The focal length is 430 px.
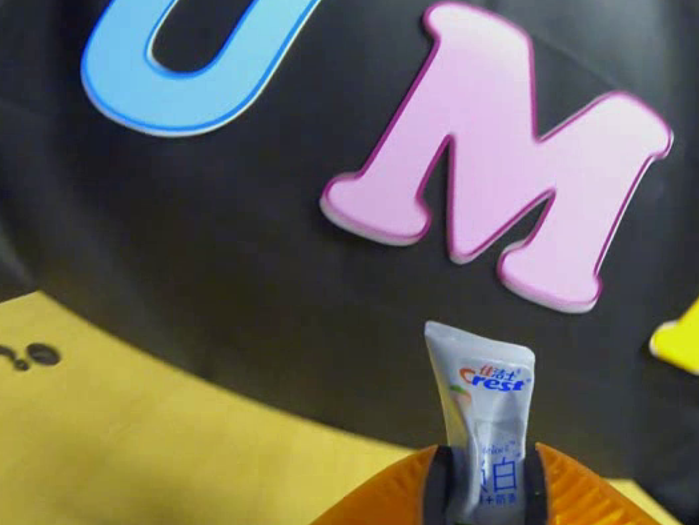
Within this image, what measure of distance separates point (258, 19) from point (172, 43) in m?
0.110

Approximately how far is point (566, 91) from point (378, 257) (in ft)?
1.021

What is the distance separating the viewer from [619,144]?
416 mm

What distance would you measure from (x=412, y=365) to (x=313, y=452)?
0.653ft

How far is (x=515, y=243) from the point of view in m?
0.460

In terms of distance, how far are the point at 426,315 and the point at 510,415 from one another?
1.251 feet

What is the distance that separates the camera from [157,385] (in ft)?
1.805

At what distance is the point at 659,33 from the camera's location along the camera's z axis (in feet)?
1.231

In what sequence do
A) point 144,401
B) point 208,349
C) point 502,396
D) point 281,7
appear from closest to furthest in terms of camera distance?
point 502,396 < point 281,7 < point 144,401 < point 208,349

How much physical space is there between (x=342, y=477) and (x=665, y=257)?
1.798 feet

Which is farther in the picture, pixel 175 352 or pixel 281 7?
pixel 175 352

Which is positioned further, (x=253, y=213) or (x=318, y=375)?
(x=318, y=375)

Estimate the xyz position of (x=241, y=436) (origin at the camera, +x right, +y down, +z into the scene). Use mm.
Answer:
(-160, 253, 518)

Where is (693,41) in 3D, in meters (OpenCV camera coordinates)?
(0.433, -0.359, 0.366)

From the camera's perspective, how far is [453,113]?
426 millimetres

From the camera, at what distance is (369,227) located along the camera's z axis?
466 mm

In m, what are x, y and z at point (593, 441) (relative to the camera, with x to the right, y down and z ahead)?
(0.370, 0.340, 0.552)

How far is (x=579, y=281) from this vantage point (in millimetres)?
464

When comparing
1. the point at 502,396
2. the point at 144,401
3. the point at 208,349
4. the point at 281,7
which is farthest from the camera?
the point at 208,349

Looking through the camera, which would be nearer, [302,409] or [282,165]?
[282,165]

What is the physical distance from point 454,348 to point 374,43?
40.6 centimetres

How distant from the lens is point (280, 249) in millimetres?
492

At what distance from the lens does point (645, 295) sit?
0.467 m
